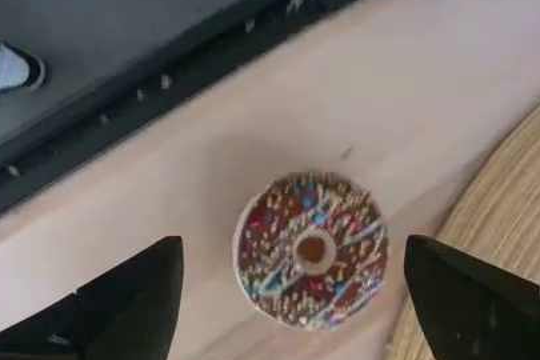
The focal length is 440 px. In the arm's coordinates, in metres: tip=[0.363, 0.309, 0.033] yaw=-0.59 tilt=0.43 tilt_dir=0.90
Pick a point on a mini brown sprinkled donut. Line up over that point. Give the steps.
Mini brown sprinkled donut: at (311, 246)
Going straight down, the gripper lands at: (297, 255)
Error right in the picture: about 0.004 m
Error up in the picture: about 0.003 m
Picture right, in the arm's axes = (cos(yaw), sin(yaw)) = (cos(-0.59), sin(-0.59)) = (0.831, -0.556)
Picture up, in the arm's axes = (-sin(yaw), cos(yaw)) = (0.556, 0.831)
Move = error right * picture right + error up * picture up = 0.004 * (0.831, -0.556) + 0.003 * (0.556, 0.831) = (0.005, 0.000) m
New position = tip + move = (0.363, 0.309) + (0.005, 0.000) = (0.368, 0.309) m
Length of the move = sqrt(0.005^2 + 0.000^2) = 0.005 m
Lined up to begin with (within 0.02 m)? 0.005 < 0.02, so yes
